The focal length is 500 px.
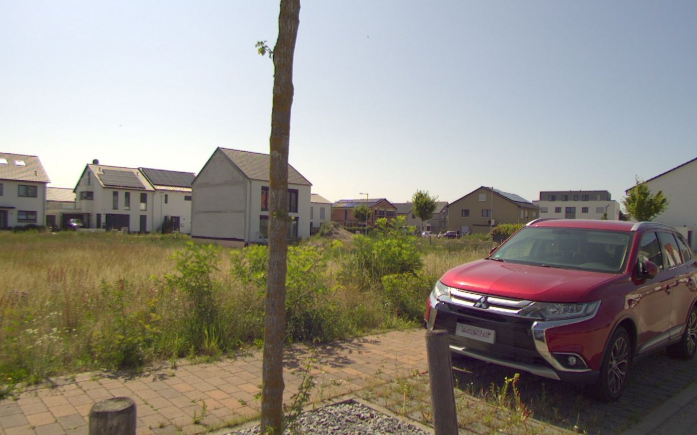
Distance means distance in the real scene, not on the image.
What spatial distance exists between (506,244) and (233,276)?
11.7 ft

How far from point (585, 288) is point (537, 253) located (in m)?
2.46

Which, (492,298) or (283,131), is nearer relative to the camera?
(283,131)

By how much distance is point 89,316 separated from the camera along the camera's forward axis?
5.35 m

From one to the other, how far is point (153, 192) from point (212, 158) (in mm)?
17799

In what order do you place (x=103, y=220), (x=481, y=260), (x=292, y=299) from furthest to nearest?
(x=103, y=220)
(x=292, y=299)
(x=481, y=260)

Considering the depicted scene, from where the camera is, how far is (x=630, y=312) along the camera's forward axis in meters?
4.74

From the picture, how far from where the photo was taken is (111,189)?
62.9 metres

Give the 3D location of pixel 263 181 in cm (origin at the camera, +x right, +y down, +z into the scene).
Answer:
(-854, -348, 4960)

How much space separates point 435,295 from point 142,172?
235 feet

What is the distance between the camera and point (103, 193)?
62280mm

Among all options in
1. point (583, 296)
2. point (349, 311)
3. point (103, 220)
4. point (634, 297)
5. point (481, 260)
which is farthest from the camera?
point (103, 220)

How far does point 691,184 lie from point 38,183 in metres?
68.0

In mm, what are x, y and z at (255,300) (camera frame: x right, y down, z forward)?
(-1251, 1071, 6621)

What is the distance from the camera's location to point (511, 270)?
492 centimetres

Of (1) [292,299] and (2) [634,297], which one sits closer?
(2) [634,297]

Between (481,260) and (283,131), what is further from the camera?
(481,260)

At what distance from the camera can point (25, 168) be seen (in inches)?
2306

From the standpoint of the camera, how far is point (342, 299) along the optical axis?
7.41m

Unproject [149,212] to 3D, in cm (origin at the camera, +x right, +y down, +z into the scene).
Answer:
(-2682, -63, 6636)

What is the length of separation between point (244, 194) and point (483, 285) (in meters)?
45.6

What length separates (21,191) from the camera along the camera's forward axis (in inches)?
2220

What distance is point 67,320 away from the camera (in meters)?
5.64
